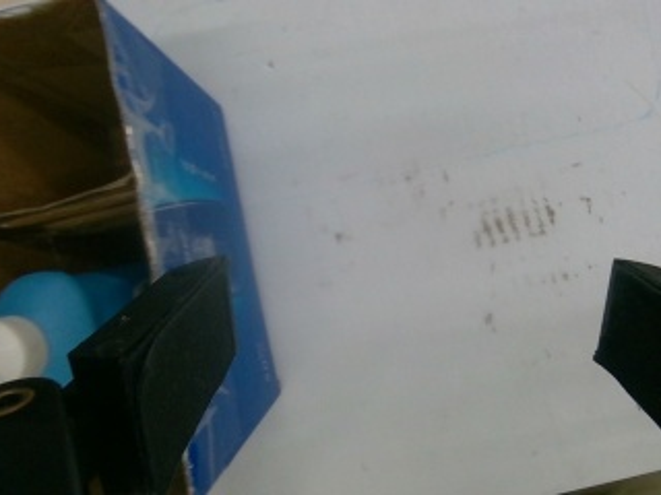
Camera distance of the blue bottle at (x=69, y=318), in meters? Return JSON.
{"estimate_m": 0.218}
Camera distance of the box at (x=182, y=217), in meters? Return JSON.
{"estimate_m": 0.253}
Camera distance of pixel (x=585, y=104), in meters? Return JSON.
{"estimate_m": 0.363}
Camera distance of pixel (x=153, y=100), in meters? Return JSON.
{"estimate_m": 0.247}
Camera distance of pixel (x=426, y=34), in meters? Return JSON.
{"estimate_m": 0.373}
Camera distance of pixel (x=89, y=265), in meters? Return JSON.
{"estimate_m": 0.325}
